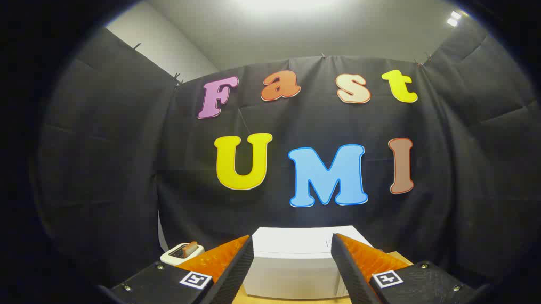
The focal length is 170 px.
Estimate how far the spot at pixel (260,229) lies from the spot at pixel (152,130) in the physical scene.

~94.2 centimeters

Estimate how far the spot at pixel (305,43) lies from the spot at pixel (198,158) in the physical scene.

~188.7 centimeters

Estimate how far the spot at pixel (410,232) lies from the spot at pixel (301,112) in the physical scene.

~89.7 centimeters

In terms of depth, which comes first from the camera: the spot at pixel (305,43) or the spot at pixel (198,158)?

the spot at pixel (198,158)

Along the viewing direction, how far away is the spot at pixel (152,130)?

~93.5 centimeters

Along the viewing direction, how far away is the spot at pixel (260,229)?

~66.1 centimeters

What's the camera depth reading for the spot at pixel (301,112)?

~83.7 centimeters

Range to the spot at pixel (437,146)?

~58.7 centimeters

